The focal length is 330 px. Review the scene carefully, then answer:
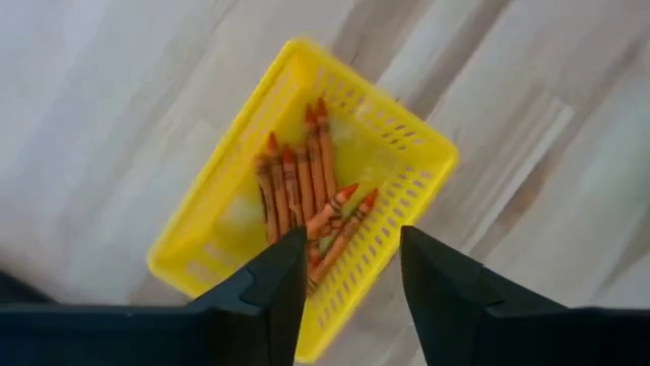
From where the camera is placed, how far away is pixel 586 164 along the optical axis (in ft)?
0.807

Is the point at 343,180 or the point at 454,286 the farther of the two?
the point at 343,180

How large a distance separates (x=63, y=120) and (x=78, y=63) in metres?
0.040

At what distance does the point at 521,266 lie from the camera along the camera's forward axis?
25.3cm

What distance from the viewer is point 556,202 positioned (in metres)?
0.248

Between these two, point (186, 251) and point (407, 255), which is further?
point (186, 251)

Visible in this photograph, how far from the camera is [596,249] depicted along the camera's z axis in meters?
0.254

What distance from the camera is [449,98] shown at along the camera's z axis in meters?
0.236

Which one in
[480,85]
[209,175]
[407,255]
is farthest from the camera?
[480,85]

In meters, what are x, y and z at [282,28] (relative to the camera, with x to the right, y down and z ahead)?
(-0.030, -0.108, 0.226)

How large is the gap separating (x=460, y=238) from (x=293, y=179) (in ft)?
0.438

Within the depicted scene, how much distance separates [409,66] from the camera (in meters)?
0.232

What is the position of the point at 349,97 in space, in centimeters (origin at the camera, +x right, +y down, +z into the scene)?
(1.4, -5.3, 19.6)

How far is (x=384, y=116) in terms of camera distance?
19.2cm

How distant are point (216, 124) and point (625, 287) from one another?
13.33 inches

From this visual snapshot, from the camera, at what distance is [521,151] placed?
0.243 meters

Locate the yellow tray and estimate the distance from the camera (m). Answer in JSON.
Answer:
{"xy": [406, 183], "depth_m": 0.217}

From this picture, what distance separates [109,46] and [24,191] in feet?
0.389
